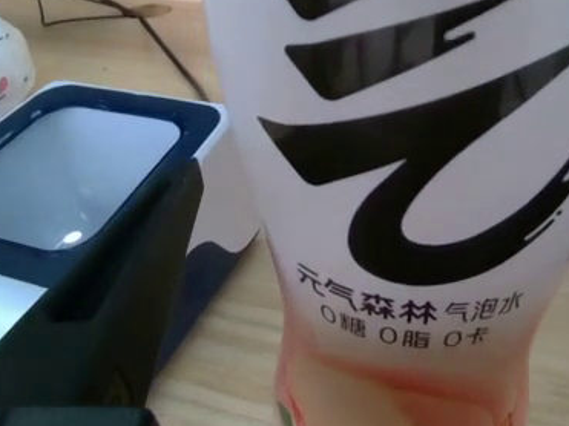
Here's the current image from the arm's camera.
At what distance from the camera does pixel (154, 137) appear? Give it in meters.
roughly 0.20 m
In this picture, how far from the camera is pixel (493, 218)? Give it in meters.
roughly 0.06 m
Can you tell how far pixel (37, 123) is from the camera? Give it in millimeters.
roughly 214 mm
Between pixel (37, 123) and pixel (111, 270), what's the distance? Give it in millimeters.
roughly 147 mm
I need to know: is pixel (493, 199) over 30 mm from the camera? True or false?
true
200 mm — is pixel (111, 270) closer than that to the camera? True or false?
true
